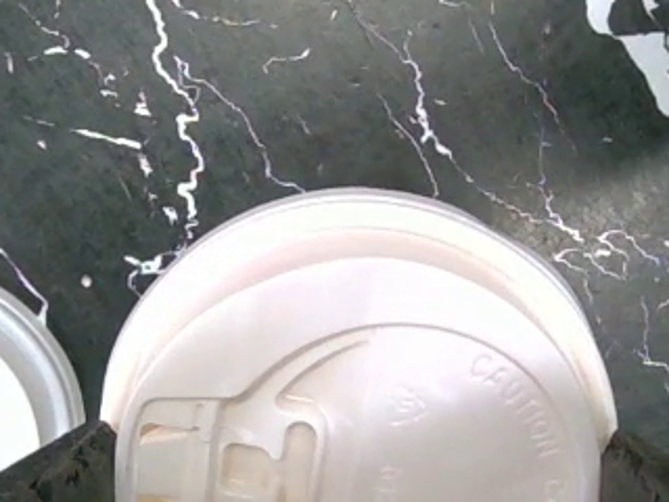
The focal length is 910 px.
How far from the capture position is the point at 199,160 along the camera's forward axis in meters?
0.251

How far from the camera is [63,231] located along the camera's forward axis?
25.6 centimetres

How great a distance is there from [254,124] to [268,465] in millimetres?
129

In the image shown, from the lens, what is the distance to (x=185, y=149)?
0.822ft

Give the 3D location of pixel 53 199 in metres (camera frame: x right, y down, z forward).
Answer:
(-0.077, -0.014, 0.255)

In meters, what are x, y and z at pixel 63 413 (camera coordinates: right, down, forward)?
(-0.078, 0.047, 0.260)

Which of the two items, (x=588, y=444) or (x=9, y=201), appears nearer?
(x=588, y=444)

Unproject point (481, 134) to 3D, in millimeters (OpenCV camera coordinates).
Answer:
(40, -31, 247)

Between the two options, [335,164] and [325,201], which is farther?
[335,164]

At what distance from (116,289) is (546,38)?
0.136 m

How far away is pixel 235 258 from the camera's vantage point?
137mm

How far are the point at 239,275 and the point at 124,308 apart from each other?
0.442 ft

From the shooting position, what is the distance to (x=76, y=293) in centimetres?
26.1

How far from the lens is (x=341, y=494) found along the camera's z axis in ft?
0.457

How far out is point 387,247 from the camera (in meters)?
0.133

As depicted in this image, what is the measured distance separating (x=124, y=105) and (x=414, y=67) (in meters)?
0.078

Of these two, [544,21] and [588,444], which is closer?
[588,444]

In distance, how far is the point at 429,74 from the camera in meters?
0.244

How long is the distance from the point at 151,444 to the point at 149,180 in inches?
4.98

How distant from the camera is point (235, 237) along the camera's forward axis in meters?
0.140

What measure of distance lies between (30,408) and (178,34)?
0.109m
